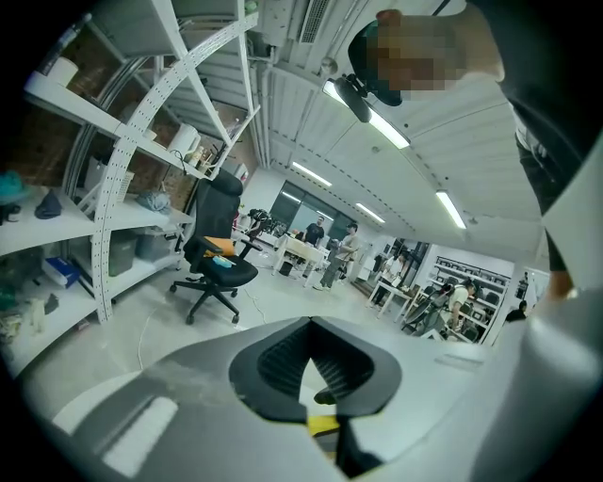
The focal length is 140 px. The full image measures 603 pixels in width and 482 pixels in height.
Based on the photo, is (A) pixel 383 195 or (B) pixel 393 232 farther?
(B) pixel 393 232

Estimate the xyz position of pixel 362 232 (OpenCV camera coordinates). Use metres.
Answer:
(1.864, -0.385, 4.465)

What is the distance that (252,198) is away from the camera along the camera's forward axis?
415.8cm

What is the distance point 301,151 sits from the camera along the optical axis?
294.8 centimetres

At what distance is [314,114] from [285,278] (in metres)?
2.918

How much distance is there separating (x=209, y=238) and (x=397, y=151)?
2750 millimetres

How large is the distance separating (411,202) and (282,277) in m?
3.340

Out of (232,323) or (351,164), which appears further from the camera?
(351,164)

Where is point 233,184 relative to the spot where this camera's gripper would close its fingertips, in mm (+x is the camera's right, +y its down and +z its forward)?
(-637, -585, 999)

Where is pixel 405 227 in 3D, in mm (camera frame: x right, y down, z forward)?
(3181, -555, 3961)

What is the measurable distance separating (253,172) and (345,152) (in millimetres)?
2931

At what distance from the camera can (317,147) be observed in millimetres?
2731

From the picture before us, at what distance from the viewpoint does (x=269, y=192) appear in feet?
13.779

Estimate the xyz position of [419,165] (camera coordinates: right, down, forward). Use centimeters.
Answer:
(172.1, -120.2, 163.3)

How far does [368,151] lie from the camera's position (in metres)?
2.140

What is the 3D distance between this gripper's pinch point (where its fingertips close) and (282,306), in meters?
1.689

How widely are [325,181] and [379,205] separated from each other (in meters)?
1.707

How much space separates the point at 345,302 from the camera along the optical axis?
2.767 metres

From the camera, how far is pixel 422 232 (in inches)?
150.67

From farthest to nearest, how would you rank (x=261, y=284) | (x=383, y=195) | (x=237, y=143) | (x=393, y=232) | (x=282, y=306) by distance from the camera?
(x=393, y=232), (x=383, y=195), (x=237, y=143), (x=261, y=284), (x=282, y=306)

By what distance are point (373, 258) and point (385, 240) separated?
754mm

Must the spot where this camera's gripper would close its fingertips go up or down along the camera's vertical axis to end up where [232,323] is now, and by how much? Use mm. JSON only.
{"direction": "down", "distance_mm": 589}

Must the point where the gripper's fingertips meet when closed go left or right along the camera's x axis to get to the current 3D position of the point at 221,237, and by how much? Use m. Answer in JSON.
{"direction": "left", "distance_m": 0.753}

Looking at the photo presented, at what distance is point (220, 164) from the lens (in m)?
1.142

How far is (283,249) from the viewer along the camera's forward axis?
2.371m

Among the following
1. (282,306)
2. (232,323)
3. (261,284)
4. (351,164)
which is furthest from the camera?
(351,164)

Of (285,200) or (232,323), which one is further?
(285,200)
